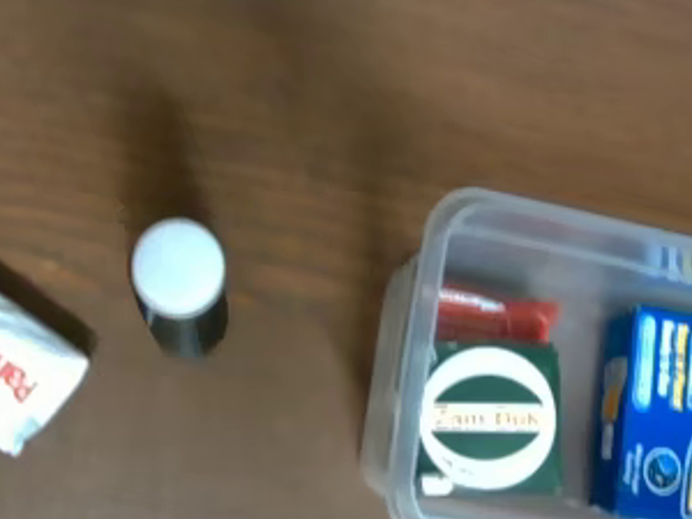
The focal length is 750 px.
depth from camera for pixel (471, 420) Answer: 29.5 centimetres.
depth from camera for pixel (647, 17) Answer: 43.6 centimetres.
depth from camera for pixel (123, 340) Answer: 33.8 centimetres.
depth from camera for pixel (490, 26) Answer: 41.2 centimetres.
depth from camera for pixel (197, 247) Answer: 24.2 centimetres.
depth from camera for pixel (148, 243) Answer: 23.9 centimetres.
